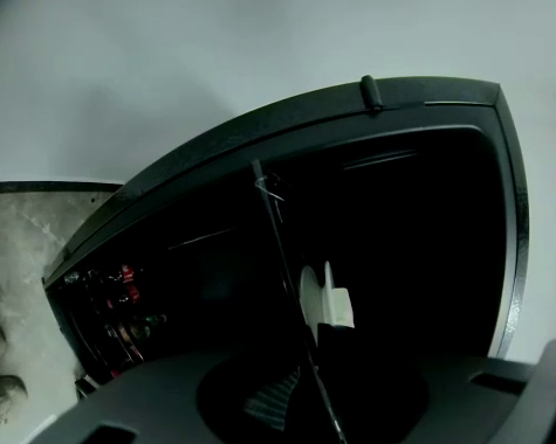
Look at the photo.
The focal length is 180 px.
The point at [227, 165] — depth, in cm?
10.2 cm
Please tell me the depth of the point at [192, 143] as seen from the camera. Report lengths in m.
0.105 m
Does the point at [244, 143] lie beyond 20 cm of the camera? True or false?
false
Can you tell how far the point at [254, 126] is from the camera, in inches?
3.7 in
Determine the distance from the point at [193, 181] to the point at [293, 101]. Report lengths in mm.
75 mm
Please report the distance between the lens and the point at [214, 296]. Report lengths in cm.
44.7 cm
